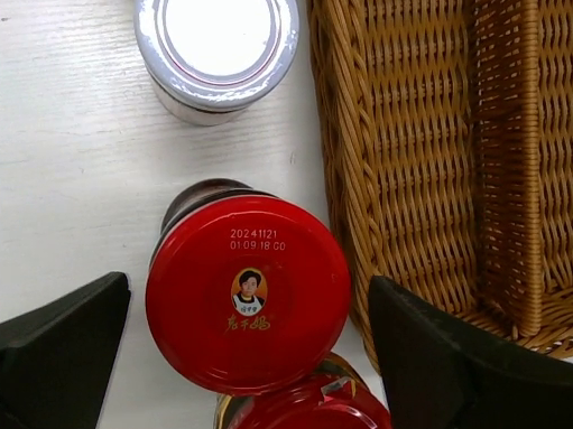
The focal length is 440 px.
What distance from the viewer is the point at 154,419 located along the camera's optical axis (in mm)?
270

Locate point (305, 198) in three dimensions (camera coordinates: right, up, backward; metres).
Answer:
(0.011, 0.010, -0.276)

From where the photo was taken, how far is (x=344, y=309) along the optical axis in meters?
0.144

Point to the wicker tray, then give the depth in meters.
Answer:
(416,130), 0.279 meters

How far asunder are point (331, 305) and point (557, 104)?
0.251 meters

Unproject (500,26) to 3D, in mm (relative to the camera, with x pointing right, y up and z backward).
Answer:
(117, 103, -250)

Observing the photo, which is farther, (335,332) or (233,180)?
(233,180)

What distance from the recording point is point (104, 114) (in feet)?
0.798

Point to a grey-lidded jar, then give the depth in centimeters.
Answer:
(215, 24), 16.0 centimeters

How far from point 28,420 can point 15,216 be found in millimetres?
190

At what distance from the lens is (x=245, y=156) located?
0.867 ft

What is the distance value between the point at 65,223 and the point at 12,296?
53mm

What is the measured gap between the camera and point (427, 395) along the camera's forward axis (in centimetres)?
9.4

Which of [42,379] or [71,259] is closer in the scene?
[42,379]

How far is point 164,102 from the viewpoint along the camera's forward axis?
0.757 ft

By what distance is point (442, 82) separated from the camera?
28.0 cm

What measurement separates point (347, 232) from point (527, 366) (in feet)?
0.541

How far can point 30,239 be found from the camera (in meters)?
0.241

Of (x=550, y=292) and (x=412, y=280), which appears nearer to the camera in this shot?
(x=412, y=280)
